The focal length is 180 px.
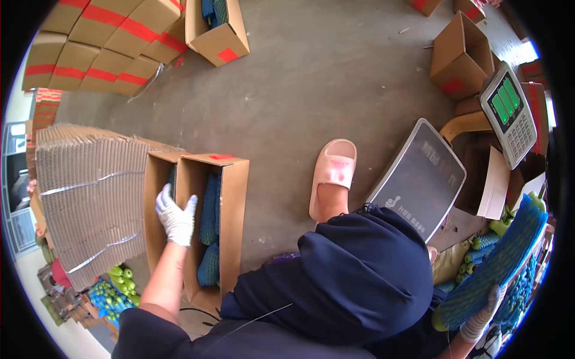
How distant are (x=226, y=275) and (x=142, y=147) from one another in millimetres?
441

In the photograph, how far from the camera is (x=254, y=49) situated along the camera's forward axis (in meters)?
0.532

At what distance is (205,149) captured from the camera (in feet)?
2.000

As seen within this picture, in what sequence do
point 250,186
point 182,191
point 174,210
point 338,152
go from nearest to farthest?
point 174,210, point 182,191, point 338,152, point 250,186

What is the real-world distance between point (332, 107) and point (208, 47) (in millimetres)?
428

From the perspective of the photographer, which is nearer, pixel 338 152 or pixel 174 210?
pixel 174 210

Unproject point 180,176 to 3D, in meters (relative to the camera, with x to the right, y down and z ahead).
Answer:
(-0.254, 0.008, 0.422)

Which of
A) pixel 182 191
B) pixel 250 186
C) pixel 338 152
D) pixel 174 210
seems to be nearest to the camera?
pixel 174 210

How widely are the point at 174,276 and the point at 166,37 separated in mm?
742

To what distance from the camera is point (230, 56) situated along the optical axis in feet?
1.664

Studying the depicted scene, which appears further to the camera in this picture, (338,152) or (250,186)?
(250,186)

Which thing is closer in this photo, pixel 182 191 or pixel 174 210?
pixel 174 210

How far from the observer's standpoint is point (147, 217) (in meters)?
0.475

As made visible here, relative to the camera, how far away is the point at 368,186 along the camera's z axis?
20.61 inches

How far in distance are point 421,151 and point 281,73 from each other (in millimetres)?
493

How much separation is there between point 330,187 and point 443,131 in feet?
1.436

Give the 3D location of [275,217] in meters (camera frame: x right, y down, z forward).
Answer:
(-0.014, 0.144, 0.600)

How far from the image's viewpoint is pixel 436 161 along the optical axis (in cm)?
39.7

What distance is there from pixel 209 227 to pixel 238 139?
0.303m

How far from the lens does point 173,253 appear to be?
0.317 metres

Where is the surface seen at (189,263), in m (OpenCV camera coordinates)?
(-0.294, 0.292, 0.492)

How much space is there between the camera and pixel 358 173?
0.534 m

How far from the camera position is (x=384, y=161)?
511 mm
